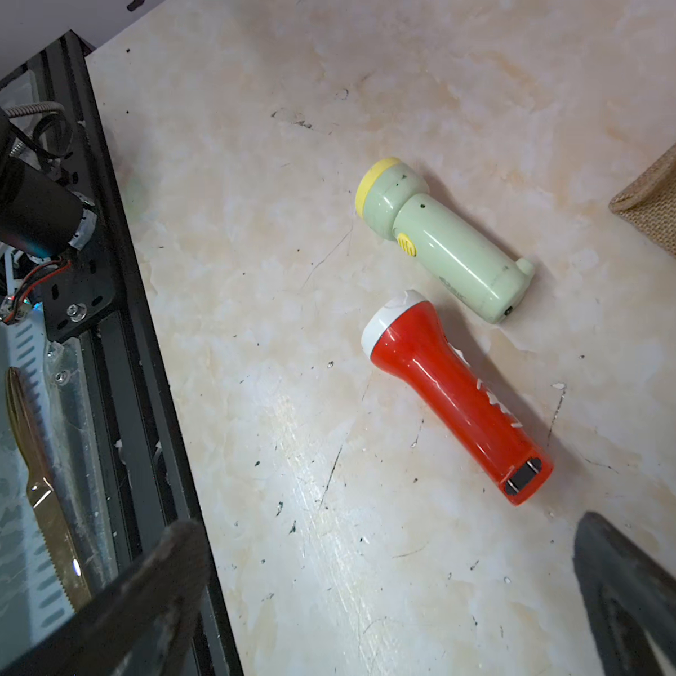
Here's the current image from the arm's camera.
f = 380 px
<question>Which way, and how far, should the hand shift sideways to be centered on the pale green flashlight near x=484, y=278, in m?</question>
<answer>0.052 meters right</answer>
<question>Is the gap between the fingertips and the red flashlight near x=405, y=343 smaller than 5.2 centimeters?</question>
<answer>no</answer>
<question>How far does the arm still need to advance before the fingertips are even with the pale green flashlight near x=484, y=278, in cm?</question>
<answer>14.2 centimeters</answer>
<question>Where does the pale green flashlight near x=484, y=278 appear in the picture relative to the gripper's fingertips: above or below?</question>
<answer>above</answer>
